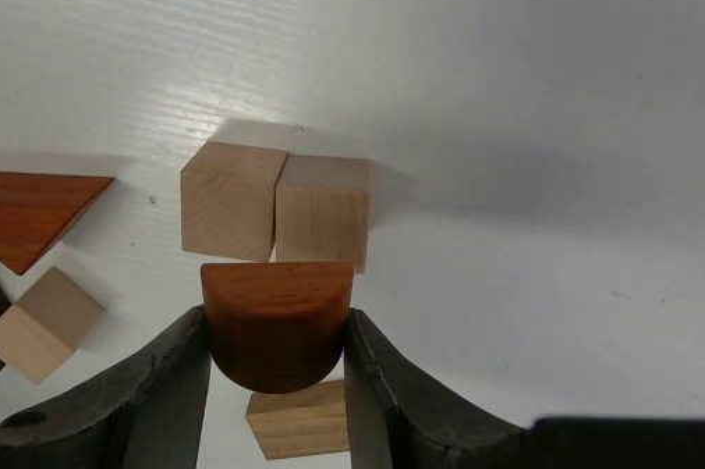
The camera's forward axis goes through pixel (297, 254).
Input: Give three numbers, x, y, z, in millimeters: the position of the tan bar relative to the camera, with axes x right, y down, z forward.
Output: [2, 73, 238]
